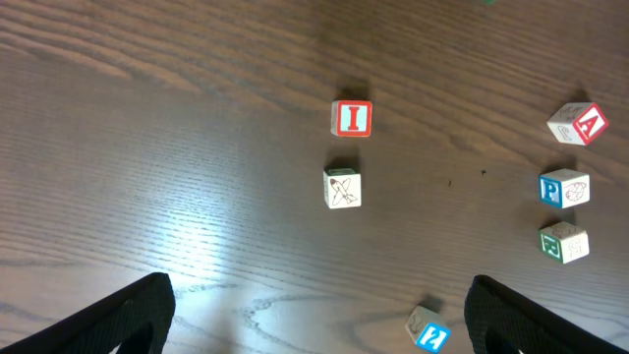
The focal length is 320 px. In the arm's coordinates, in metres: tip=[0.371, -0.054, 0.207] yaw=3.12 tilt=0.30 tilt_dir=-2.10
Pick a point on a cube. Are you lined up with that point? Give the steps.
Cube: pixel (577, 123)
Where the gripper would land: (282, 168)
Gap right in the image: about 0.278 m
Gap up in the image: about 0.046 m
Image right, in the arm's axes = (cos(yaw), sin(yaw)) = (cos(3.12), sin(3.12)) = (-1.000, 0.022)
Image up, in the arm's axes = (-sin(yaw), cos(yaw)) = (-0.022, -1.000)
Move = gap right * image right + gap up * image up = 0.278 * (-1.000, 0.022) + 0.046 * (-0.022, -1.000) = (-0.279, -0.040) m
Target = tip + move = (0.371, -0.054) + (-0.279, -0.040) = (0.092, -0.094) m
Length of the move = sqrt((-0.279)^2 + (-0.040)^2) = 0.282 m
Lined up (within 0.02 m)? 0.282 >= 0.02, so no
